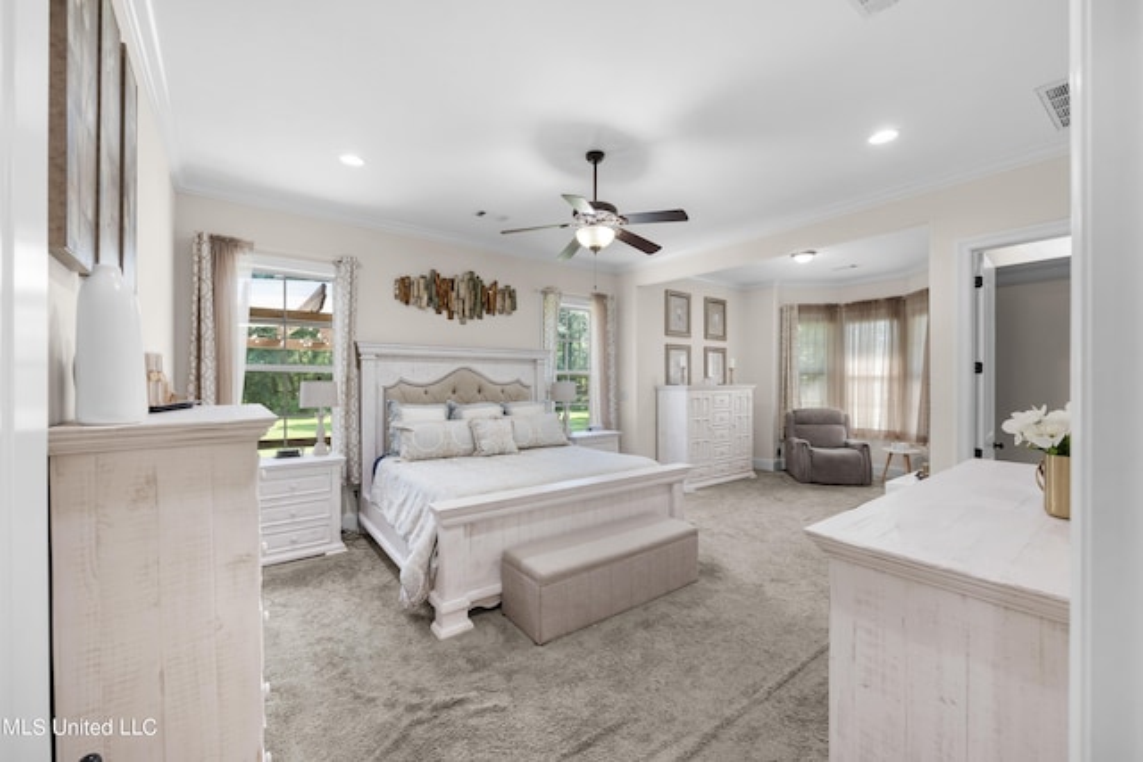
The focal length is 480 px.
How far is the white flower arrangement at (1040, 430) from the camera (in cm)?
129.8
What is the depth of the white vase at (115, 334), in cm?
102.9
